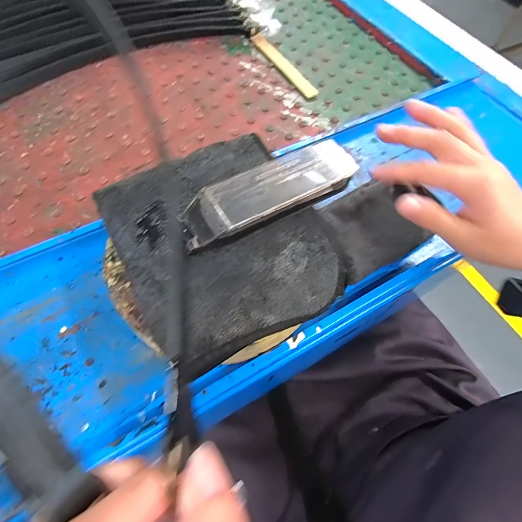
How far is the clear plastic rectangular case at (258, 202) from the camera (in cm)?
25.3
